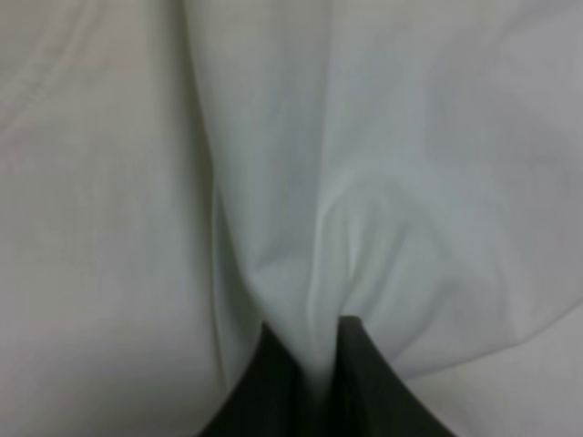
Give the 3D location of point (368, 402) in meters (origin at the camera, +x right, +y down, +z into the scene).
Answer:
(0.012, 0.028, 0.085)

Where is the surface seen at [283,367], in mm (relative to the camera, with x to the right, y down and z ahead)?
(-1, 26, 98)

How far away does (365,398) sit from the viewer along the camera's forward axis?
86mm

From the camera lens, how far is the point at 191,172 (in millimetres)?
150

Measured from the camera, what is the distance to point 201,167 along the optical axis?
0.152 meters

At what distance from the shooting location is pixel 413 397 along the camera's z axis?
0.087 metres

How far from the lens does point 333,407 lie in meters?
0.106

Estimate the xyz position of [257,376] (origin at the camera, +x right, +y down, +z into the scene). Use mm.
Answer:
(-5, 26, 93)

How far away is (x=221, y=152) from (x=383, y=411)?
0.090 m

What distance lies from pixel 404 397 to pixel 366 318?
78 mm

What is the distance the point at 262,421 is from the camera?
0.082 metres

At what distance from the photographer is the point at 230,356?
155 millimetres

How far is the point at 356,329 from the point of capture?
0.109 m

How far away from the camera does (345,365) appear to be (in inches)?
3.80
